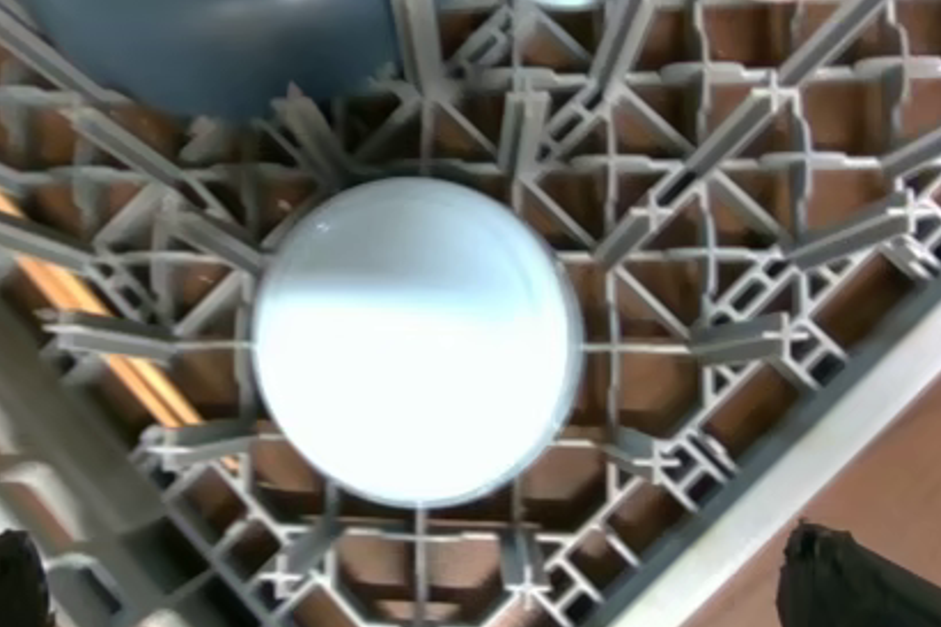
What gripper opening do I need for the white cup at (416, 327)?
Roughly 105 millimetres.
Compute the norm of the vector from the white cup at (416, 327) to the grey rack at (804, 191).
Roughly 175 millimetres.
Order the white cup at (416, 327) and the grey rack by distance to the camera: which is closest?
The white cup.
